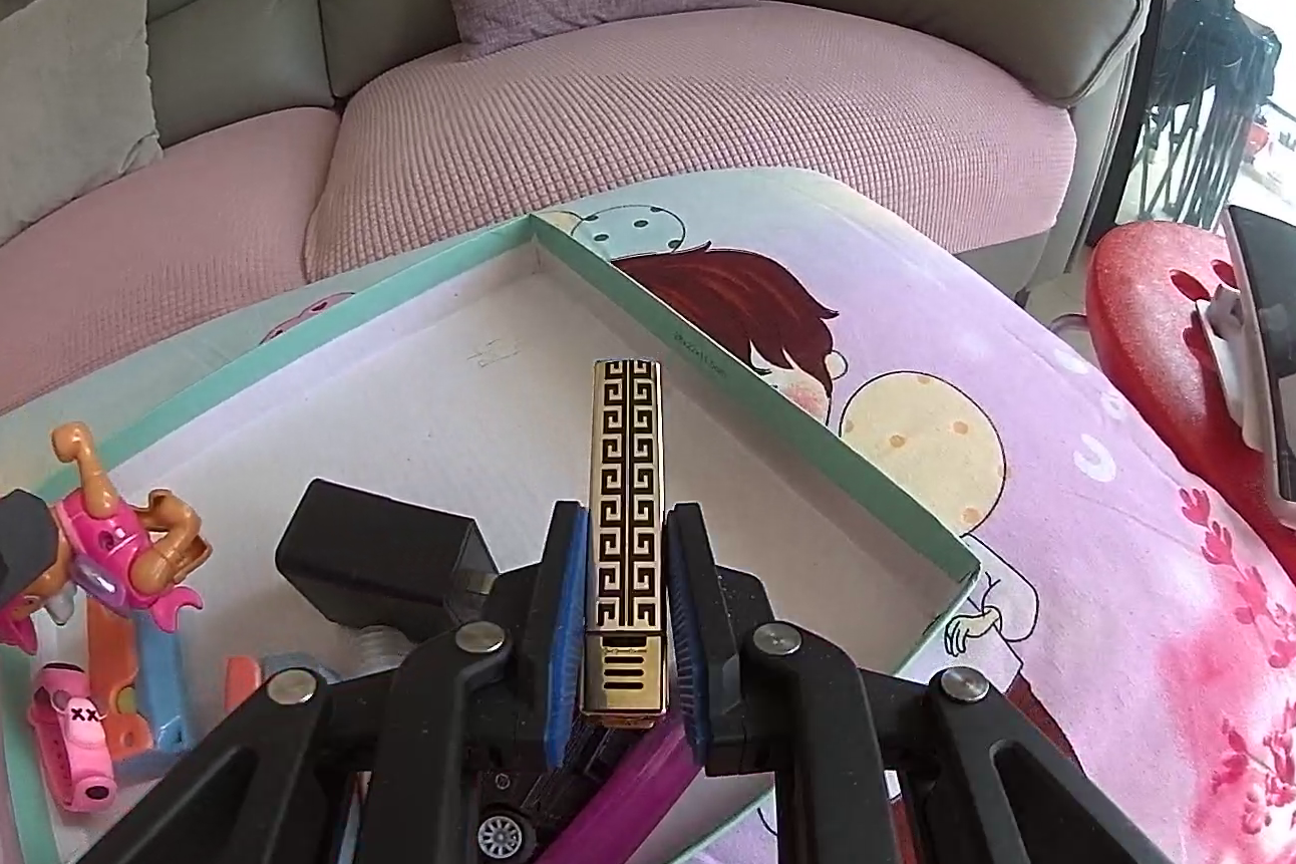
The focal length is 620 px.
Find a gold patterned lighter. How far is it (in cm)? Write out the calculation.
Pixel: (629, 534)
Edge pixels: (590, 542), (660, 544)
Size in pixels = √((660 - 590)² + (544 - 542)²) = 70 px
Actual size ≈ 1.3 cm
Depth = focal length × actual size / size in pixels = 620 × 1.3 / 70 = 11.5 cm
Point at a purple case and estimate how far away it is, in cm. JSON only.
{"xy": [609, 815], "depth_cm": 10.7}
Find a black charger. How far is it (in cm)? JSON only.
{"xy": [378, 554], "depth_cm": 14.0}
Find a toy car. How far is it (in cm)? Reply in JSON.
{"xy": [509, 845], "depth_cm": 9.4}
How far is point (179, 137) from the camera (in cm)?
64.9
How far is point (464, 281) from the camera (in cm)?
26.6
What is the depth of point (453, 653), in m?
0.07
